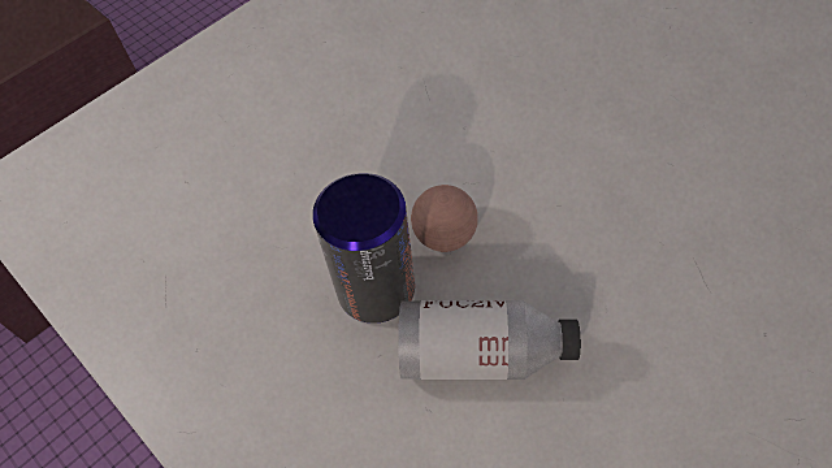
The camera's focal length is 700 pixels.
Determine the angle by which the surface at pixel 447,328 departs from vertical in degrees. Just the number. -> 82
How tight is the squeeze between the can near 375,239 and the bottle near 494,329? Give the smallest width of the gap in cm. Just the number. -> 0.6
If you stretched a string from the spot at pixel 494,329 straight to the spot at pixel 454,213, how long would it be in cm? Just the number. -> 10.9
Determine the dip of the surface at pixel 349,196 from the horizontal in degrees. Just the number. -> 0
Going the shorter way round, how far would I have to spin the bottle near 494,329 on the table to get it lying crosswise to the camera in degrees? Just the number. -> 1
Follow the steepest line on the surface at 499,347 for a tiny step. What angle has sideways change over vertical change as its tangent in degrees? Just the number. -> 54
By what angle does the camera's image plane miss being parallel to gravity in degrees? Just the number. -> 57
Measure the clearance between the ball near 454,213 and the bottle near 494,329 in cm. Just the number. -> 5.4
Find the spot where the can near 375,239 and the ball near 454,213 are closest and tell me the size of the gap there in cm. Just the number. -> 1.7
